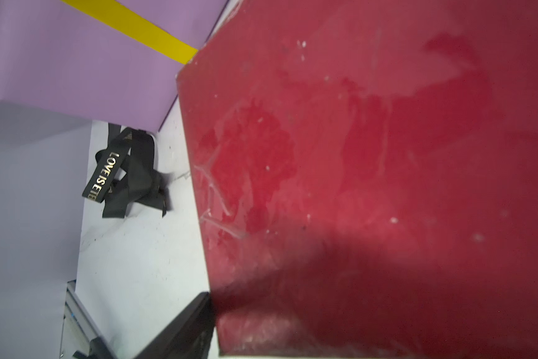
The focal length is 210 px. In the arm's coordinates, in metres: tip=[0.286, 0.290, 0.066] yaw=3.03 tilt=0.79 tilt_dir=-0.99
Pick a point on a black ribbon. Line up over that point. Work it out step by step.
Black ribbon: at (139, 188)
Going straight down, the gripper lands at: (295, 301)
Error right in the image ≈ -0.272 m
Error up in the image ≈ 0.064 m
Image right, in the arm's axes = (cos(yaw), sin(yaw)) = (cos(3.03), sin(3.03)) = (-0.994, 0.111)
Image up, in the arm's axes = (-sin(yaw), cos(yaw)) = (-0.111, -0.994)
Move = error right * image right + error up * image up = -0.272 * (-0.994, 0.111) + 0.064 * (-0.111, -0.994) = (0.263, -0.094) m
New position = tip + move = (0.286, 0.290) + (0.263, -0.094) = (0.549, 0.196) m
Length of the move = sqrt(0.263^2 + (-0.094)^2) = 0.279 m
Already lined up (within 0.02 m)? 0.279 >= 0.02, so no
